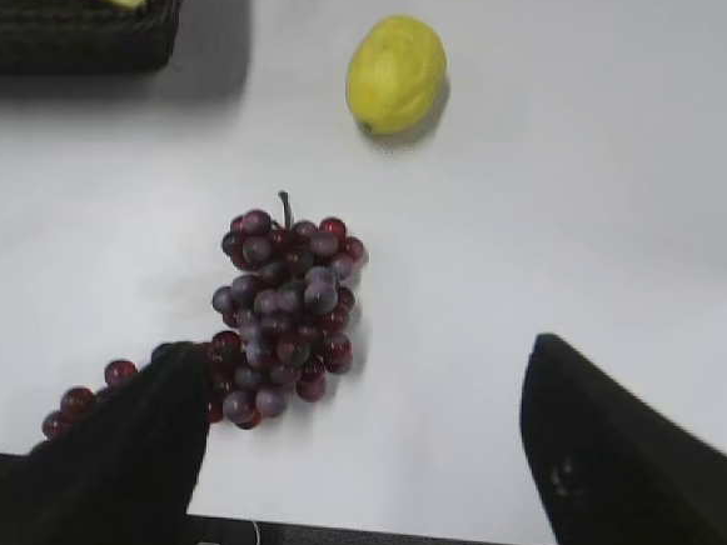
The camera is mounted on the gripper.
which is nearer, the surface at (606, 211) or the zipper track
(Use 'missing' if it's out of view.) missing
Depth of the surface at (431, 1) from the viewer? Depth: 447 mm.
